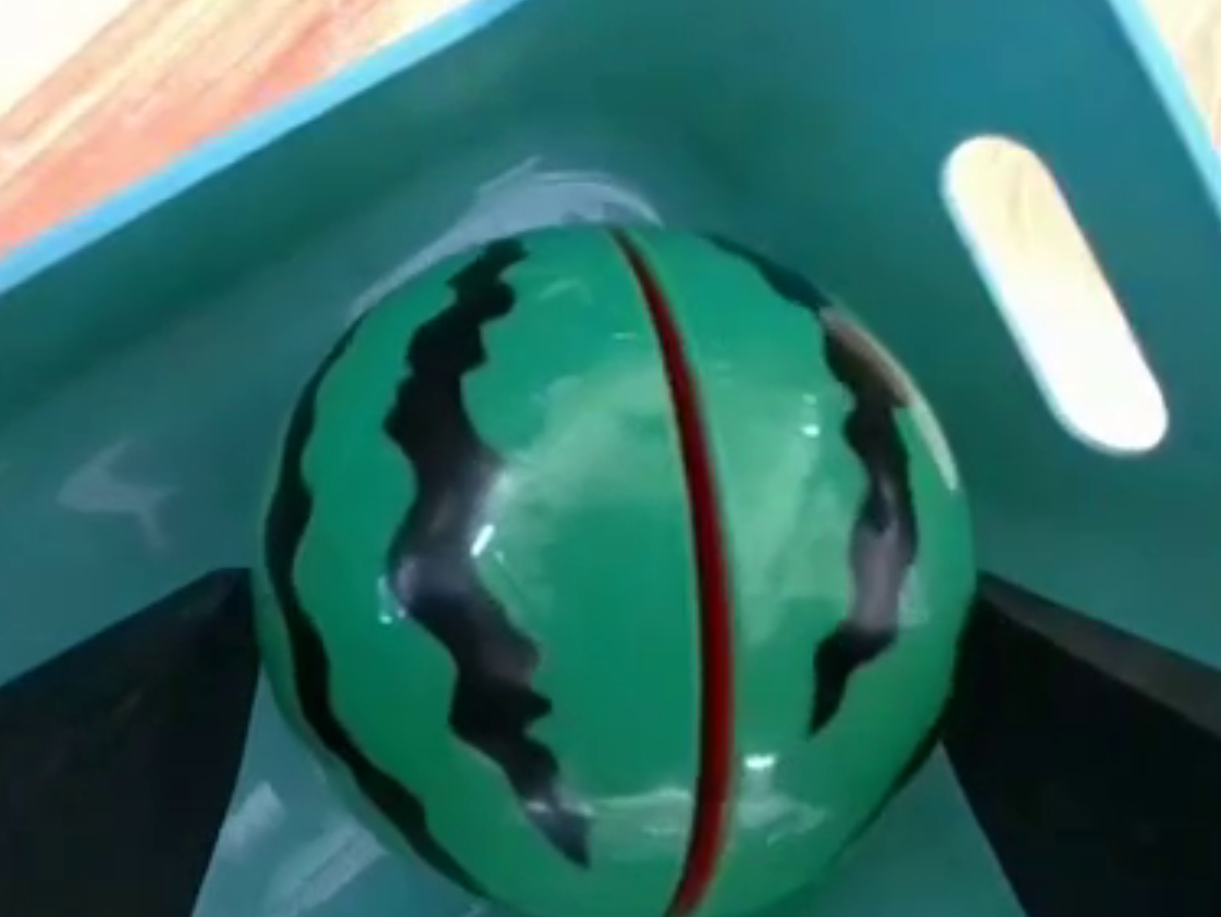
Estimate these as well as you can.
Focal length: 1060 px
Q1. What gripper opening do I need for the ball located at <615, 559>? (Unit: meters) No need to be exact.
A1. My estimate is 0.06 meters.

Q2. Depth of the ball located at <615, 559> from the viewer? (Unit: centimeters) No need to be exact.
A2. Maybe 8 centimeters.

